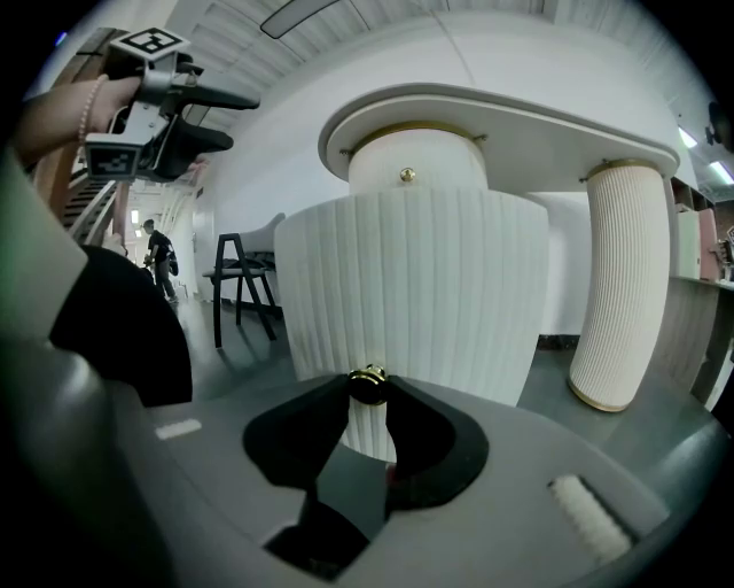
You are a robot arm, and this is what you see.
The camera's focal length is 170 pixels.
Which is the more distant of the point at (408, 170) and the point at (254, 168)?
The point at (254, 168) is further away.
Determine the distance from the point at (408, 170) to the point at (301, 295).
I get 0.292 m.
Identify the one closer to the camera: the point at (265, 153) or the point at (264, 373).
The point at (264, 373) is nearer.
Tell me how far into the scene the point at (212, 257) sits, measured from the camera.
That's 1.801 m.
